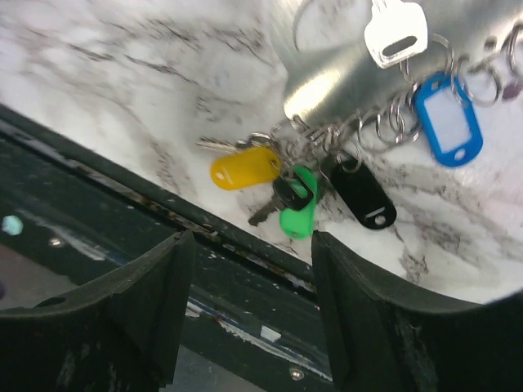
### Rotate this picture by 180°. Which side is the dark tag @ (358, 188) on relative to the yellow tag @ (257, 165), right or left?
Left

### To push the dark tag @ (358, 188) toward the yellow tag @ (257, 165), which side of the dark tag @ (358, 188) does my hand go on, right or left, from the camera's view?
Right

